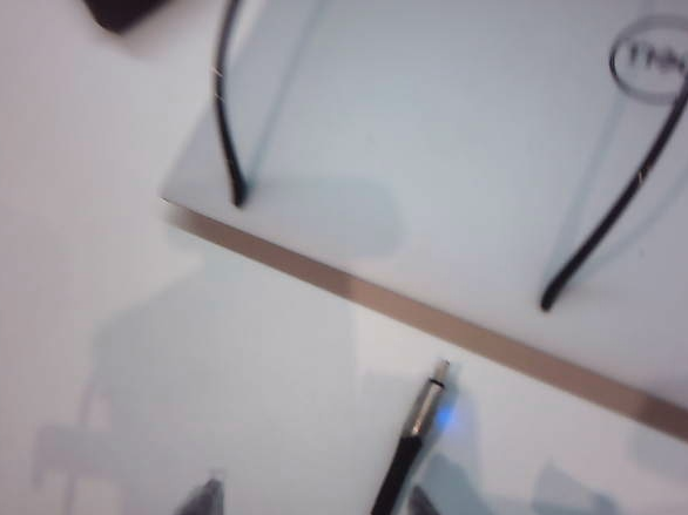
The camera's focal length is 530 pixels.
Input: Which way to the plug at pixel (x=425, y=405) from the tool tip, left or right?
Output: I'd say right.
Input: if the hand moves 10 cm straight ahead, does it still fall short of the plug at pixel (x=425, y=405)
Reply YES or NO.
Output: NO
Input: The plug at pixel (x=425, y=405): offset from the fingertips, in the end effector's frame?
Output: It's 2.8 cm right, 4.4 cm down and 6.6 cm forward.
